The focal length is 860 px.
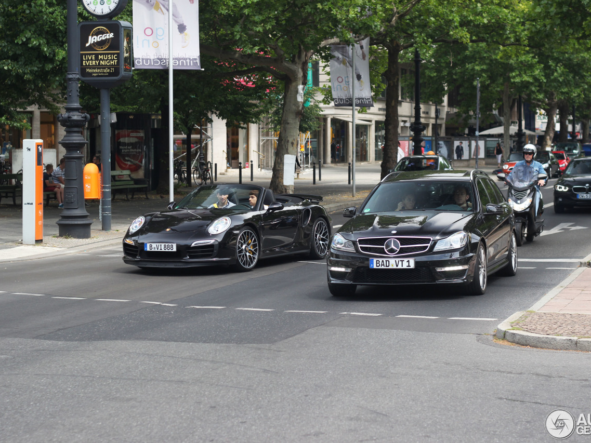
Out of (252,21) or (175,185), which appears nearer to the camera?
(252,21)

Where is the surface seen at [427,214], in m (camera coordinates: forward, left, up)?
(10.38, -1.59, 0.08)

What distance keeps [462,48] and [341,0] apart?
31344 millimetres

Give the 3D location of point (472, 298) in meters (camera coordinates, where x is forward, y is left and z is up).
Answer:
(10.00, -2.06, -0.89)

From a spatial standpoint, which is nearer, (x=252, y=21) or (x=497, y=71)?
(x=252, y=21)

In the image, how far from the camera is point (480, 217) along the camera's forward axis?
10557 millimetres

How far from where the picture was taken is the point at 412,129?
1467 inches

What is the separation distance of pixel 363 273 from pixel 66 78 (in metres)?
12.4

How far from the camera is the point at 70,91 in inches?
700

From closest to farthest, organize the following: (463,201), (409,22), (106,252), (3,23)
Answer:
1. (463,201)
2. (106,252)
3. (3,23)
4. (409,22)

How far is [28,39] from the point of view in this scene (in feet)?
67.3

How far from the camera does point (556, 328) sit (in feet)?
25.0

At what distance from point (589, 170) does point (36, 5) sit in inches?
609

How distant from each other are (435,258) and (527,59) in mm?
33672

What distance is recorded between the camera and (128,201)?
2793cm

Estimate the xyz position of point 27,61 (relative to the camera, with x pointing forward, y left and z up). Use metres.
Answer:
(20.61, 6.45, 3.86)

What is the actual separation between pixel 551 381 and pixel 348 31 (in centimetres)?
1958

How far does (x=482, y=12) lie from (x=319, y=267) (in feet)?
64.4

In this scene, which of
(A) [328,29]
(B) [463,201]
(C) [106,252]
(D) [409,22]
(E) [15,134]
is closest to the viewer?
(B) [463,201]

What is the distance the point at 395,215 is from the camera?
10.5 metres

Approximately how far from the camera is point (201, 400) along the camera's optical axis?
18.4 ft

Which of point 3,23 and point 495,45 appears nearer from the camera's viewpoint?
point 3,23

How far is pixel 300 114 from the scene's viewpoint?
27221 mm
